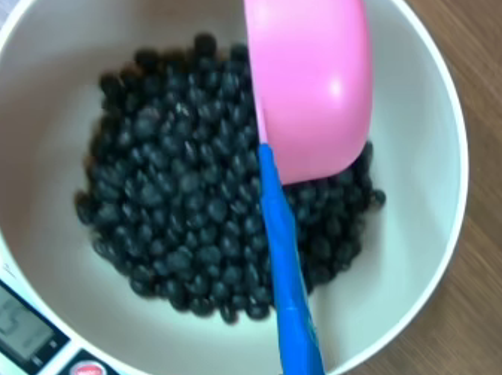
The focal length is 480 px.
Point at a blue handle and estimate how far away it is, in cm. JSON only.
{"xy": [304, 372], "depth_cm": 7.8}
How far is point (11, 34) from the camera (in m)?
0.148
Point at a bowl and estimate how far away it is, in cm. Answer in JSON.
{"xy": [96, 11], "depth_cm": 17.5}
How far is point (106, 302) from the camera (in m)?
0.178
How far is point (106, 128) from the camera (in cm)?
20.1
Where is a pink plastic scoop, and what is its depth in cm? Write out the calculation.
Position in the image: (307, 24)
Opposite edges: (252, 76), (370, 64)
Size in the image = √((370 − 252)² + (76 − 64)²) = 119 px
True size ≈ 3.2 cm
Distance = focal length × true size / size in the image = 480 × 3.2 / 119 = 12.9 cm
